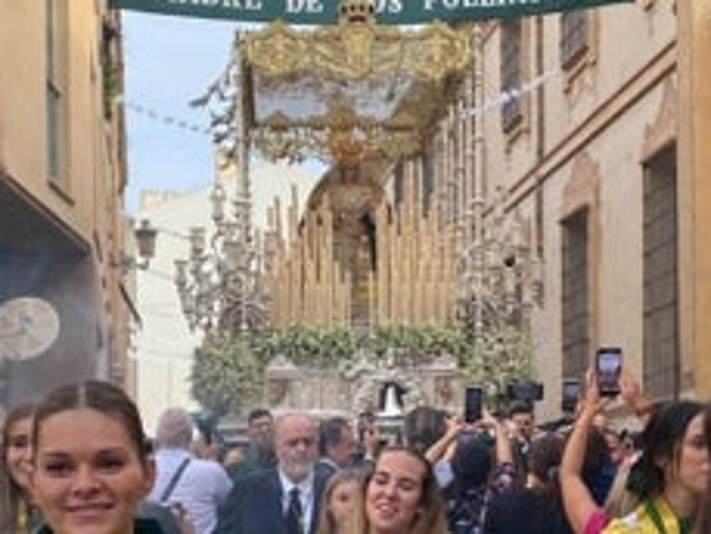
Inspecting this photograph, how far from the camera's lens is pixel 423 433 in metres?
9.91

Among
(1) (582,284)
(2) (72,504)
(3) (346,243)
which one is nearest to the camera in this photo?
(2) (72,504)

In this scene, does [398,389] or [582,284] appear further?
[582,284]

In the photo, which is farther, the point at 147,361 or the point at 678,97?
the point at 147,361

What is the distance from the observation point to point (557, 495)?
839cm

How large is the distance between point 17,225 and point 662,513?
13.0 meters

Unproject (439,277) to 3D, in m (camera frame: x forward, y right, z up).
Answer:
(21.47, 1.02, -0.14)

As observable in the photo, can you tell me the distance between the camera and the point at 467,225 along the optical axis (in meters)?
21.9

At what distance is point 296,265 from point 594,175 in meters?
6.29

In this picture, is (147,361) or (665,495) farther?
(147,361)

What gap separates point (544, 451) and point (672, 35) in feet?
43.0

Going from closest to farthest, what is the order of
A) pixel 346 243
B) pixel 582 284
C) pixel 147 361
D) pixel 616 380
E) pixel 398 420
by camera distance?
pixel 616 380 < pixel 398 420 < pixel 346 243 < pixel 582 284 < pixel 147 361

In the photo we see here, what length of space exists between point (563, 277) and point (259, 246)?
8.30 m

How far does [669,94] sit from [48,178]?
802 cm

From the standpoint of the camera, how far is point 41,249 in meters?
18.9

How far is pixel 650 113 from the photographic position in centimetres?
2224

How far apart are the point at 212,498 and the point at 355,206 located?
12.0 metres

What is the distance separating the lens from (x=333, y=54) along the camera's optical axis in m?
20.2

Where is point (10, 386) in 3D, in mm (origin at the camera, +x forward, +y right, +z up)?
(16484, -3227, -1121)

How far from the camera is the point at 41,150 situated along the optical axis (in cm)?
1667

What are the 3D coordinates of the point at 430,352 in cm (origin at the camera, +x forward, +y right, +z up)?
(2069, 88, -101)

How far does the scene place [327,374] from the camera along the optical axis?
20704mm

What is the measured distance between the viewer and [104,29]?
2428 cm
